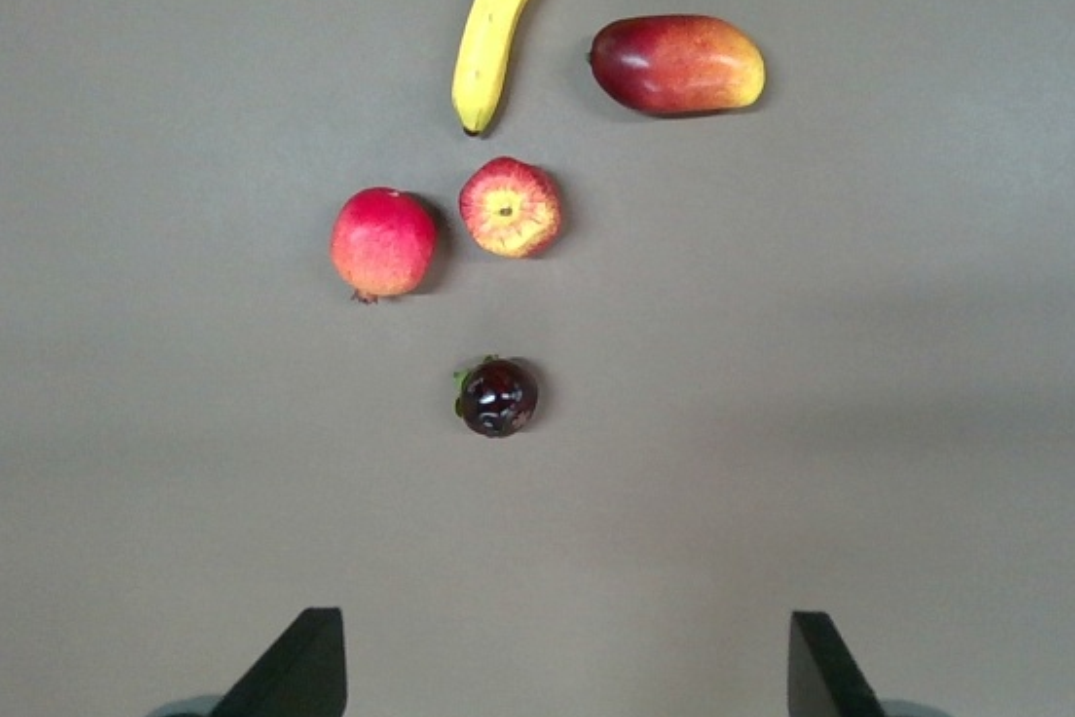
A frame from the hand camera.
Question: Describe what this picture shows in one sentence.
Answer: Several pieces of fruit, including a banana and a mango, lie spread out on a plain grey surface in front of two dark gripper fingers.

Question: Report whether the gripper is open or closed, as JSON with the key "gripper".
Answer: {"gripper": "open"}

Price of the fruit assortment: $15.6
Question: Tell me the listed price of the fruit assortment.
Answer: The fruit assortment is listed at $15.6.

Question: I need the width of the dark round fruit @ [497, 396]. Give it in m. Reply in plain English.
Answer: The dark round fruit @ [497, 396] measures 0.059 meters across.

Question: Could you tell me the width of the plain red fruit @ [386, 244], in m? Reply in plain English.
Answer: The span of the plain red fruit @ [386, 244] from edge to edge is 0.072 meters.

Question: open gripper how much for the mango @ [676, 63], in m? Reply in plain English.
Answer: The estimated width of the mango @ [676, 63] is 0.064 meters.

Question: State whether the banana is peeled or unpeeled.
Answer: Still unpeeled

